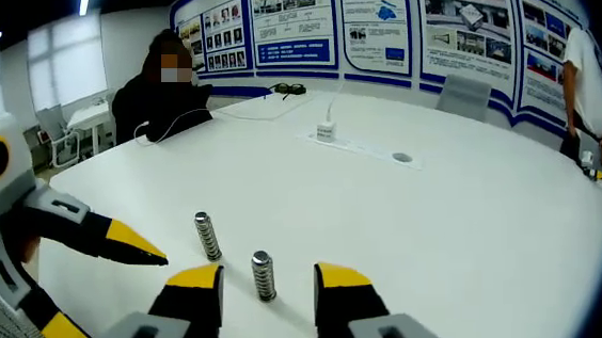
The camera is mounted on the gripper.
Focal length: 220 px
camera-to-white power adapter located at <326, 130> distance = 0.461 meters.
